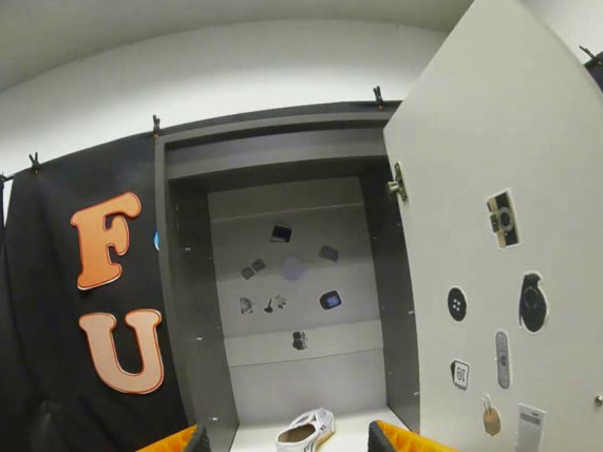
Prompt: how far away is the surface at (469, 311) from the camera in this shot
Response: around 12.9 inches

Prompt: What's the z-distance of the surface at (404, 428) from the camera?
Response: around 22.1 inches

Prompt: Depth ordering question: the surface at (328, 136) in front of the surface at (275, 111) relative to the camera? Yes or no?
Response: yes

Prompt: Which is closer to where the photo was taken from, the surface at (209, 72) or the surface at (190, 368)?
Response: the surface at (190, 368)

